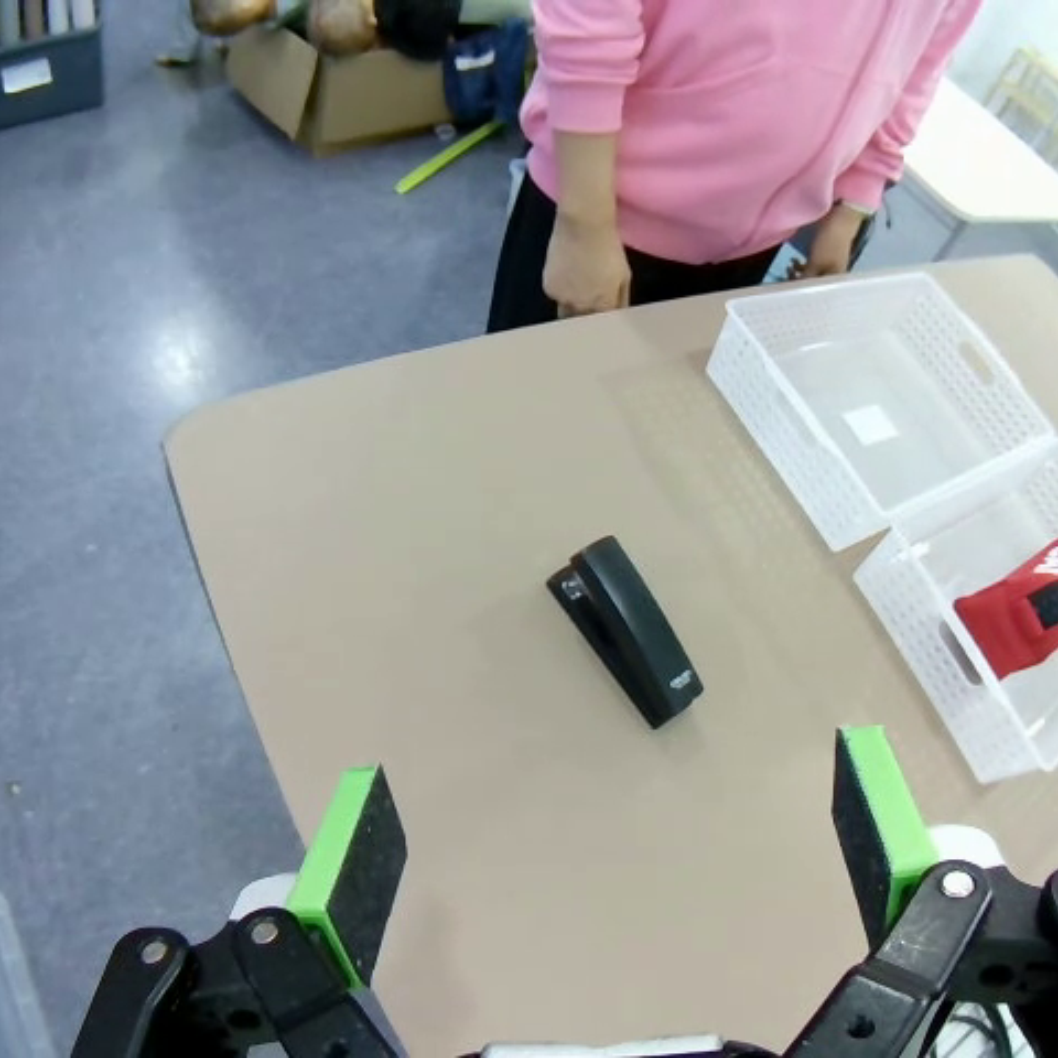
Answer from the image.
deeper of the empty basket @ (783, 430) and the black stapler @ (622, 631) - the empty basket
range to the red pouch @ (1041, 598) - 50.8 cm
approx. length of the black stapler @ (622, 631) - 11.4 cm
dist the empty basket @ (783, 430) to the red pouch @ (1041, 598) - 23.5 cm
